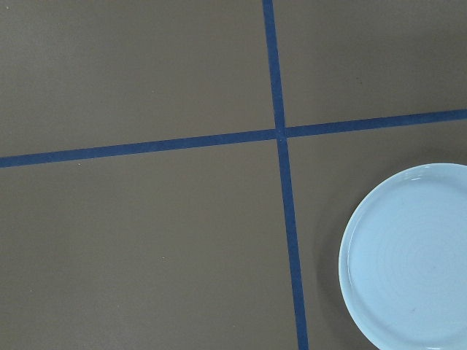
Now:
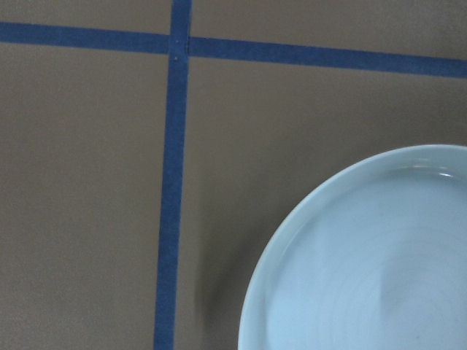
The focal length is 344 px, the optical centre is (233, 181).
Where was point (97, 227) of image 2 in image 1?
[253, 233]
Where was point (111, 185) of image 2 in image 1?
[257, 210]
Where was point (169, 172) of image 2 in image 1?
[286, 199]
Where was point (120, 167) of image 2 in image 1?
[260, 200]
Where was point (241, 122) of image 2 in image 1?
[319, 167]
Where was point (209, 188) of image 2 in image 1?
[308, 204]
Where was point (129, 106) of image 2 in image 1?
[260, 169]
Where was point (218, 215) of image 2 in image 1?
[315, 218]
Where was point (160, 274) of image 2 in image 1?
[289, 253]
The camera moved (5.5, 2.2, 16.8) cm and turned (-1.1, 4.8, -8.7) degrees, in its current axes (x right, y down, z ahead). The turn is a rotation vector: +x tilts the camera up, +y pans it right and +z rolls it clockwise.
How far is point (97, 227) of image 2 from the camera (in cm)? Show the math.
Same point in image 1: (253, 233)
Lens distortion: small
Corrected for the turn = (253, 233) rotated by (1.1, -4.8, 8.7) degrees = (217, 227)
Disparity in x = 217 - 97 = 120 px
Pixels from centre = 217 - 233 = -16 px
Depth = (focal length * move right - pixels from centre * move ahead) / disparity = (344 * 5.5 - (-16) * 16.8) / 120 = (1892 - (-268.8)) / 120 = 2160.8 / 120 = 18.0 cm
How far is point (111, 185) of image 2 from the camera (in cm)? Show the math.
Same point in image 1: (257, 210)
Lens distortion: small
Corrected for the turn = (257, 210) rotated by (1.1, -4.8, 8.7) degrees = (224, 204)
Disparity in x = 224 - 111 = 113 px
Pixels from centre = 224 - 233 = -9 px
Depth = (focal length * move right - pixels from centre * move ahead) / disparity = (344 * 5.5 - (-9) * 16.8) / 113 = (1892 - (-151.2)) / 113 = 2043.2 / 113 = 18.1 cm
